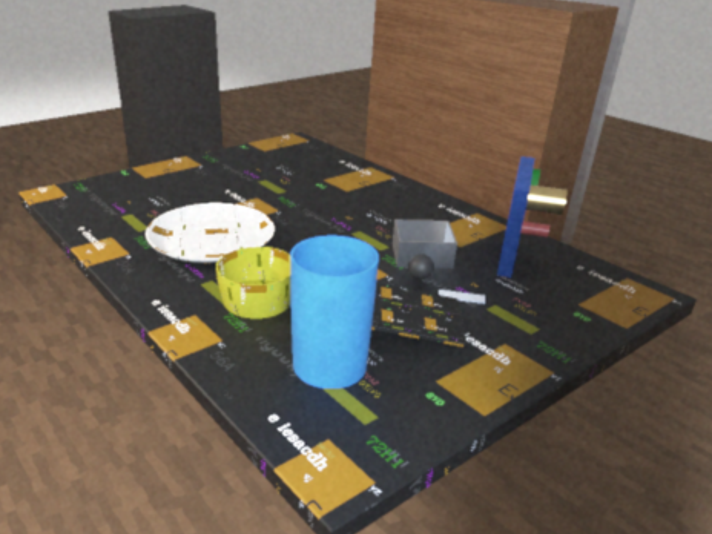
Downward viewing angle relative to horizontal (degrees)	29
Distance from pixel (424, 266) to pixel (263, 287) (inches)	10.3
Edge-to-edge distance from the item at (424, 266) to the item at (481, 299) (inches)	1.2
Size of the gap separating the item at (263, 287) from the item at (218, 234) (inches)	1.9
